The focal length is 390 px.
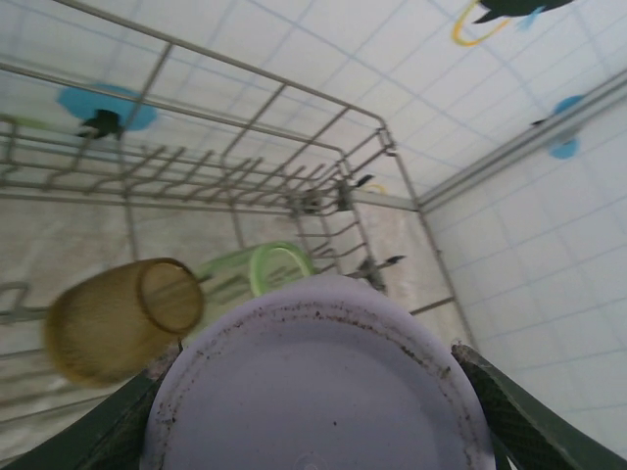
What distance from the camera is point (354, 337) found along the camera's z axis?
0.236 feet

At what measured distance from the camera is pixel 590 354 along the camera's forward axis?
620 mm

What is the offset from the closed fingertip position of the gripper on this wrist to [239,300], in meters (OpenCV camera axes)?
(-0.053, 0.012, 0.179)

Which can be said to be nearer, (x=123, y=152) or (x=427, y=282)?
(x=123, y=152)

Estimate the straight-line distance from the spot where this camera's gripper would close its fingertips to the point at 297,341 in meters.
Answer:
0.027

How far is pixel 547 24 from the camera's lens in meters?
0.445

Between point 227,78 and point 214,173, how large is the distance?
11.9 cm

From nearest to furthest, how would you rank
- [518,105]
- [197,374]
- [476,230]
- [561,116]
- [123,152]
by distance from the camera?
[197,374]
[123,152]
[518,105]
[561,116]
[476,230]

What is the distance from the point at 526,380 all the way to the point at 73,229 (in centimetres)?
74.0

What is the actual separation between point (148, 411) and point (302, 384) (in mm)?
30

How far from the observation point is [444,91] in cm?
50.9

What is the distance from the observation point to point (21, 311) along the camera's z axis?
281 mm

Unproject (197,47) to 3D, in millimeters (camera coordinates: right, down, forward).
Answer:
(-99, -164, 329)

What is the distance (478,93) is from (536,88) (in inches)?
4.12

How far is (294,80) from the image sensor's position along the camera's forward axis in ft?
1.370

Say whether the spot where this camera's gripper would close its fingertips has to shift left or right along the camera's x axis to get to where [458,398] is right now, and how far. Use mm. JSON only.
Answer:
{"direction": "right", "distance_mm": 26}

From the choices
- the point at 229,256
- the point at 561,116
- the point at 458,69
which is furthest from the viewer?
the point at 561,116

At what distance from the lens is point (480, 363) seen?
8.1cm

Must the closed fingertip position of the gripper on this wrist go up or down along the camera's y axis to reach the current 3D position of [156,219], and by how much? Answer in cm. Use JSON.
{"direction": "up", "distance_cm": 5.0}

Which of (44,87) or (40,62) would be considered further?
(44,87)

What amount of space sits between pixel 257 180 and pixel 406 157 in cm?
27.5

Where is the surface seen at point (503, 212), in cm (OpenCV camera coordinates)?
(36.3, -4.6, 72.7)

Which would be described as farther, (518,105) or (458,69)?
(518,105)

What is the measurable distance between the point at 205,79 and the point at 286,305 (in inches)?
14.52

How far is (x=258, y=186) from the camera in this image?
1.584ft

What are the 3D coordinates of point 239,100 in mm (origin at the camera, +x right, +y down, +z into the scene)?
(-80, -150, 420)

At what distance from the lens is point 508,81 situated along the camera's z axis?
52.8 centimetres
